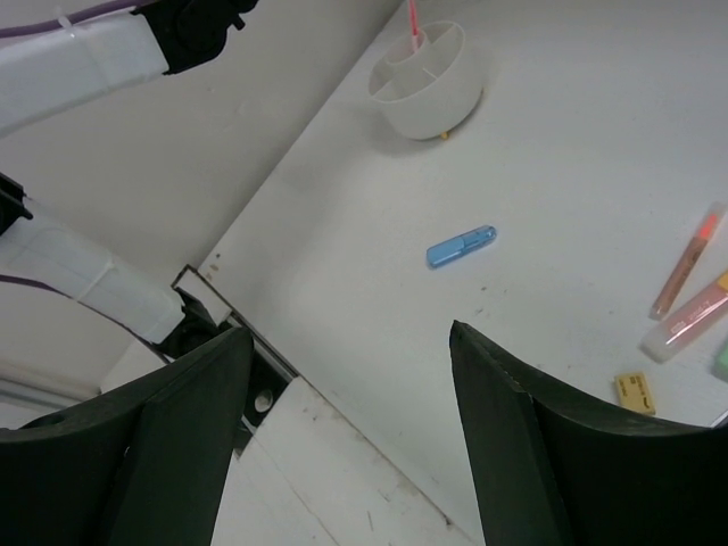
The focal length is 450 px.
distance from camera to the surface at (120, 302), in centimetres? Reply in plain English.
From the lens, the surface at (120, 302) is about 47.7 cm away.
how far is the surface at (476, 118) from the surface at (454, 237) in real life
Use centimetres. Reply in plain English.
Measured in 3D, the distance from the surface at (454, 237) to the surface at (476, 118) is 19.6 cm.
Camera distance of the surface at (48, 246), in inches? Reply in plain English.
In this image, the depth of the surface at (48, 246) is roughly 16.4 in.
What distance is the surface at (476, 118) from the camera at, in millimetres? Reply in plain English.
The distance from the camera to the surface at (476, 118) is 628 mm.
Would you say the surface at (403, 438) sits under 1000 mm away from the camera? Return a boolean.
True
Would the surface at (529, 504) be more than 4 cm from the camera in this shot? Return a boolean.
True
